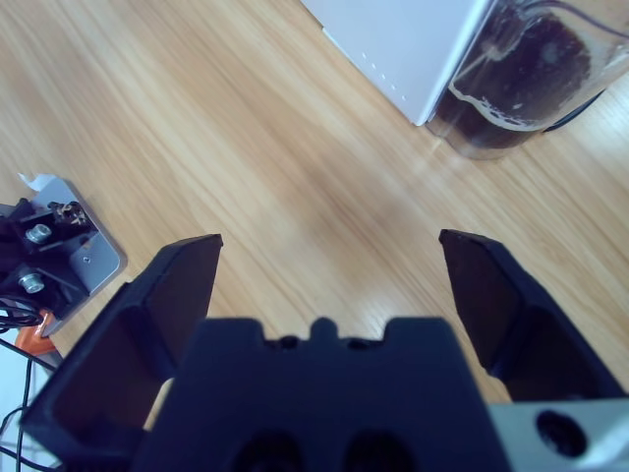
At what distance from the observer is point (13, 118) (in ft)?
0.93

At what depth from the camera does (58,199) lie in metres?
0.27

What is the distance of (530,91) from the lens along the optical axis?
0.498ft

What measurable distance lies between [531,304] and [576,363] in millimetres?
15

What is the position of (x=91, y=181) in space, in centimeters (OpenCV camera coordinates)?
(-21.6, -6.5, 27.2)

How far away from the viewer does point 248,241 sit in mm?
257

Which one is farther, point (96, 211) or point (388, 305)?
point (96, 211)

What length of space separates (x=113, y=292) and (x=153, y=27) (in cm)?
25.5

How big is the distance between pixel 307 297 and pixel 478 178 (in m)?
0.17

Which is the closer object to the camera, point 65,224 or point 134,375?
point 134,375

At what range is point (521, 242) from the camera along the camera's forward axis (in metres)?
0.24

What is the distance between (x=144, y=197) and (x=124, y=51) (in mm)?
147

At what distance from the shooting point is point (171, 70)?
10.68 inches

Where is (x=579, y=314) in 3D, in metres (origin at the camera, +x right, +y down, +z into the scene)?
(0.207, 0.051, 0.231)

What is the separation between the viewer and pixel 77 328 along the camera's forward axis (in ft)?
0.87

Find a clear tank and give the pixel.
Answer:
(520, 84)

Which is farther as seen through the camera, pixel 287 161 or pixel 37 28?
pixel 37 28

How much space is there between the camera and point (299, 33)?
0.26 meters
